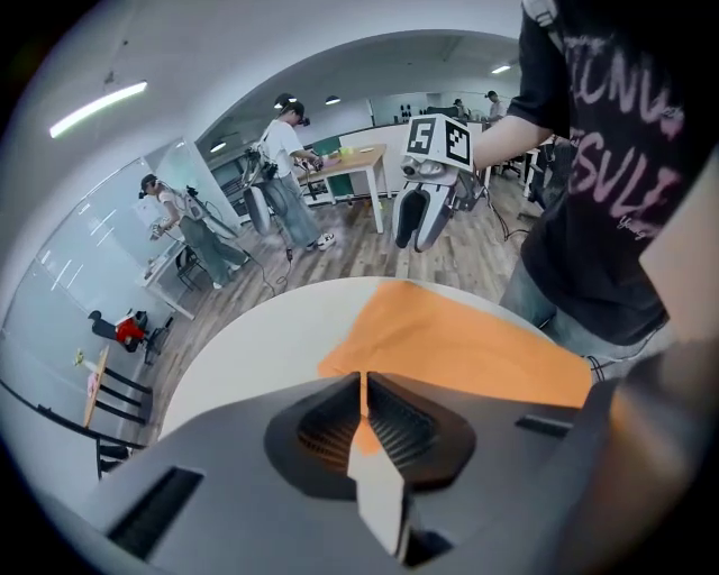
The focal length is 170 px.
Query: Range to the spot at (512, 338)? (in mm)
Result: approximately 215mm
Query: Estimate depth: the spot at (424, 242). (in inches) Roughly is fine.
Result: approximately 9in
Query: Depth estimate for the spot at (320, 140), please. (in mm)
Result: approximately 1785mm
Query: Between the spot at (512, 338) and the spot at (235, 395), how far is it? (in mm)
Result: approximately 533mm
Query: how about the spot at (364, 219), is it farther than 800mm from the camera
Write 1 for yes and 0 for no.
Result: 1
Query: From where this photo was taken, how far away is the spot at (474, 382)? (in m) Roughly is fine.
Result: approximately 0.20m
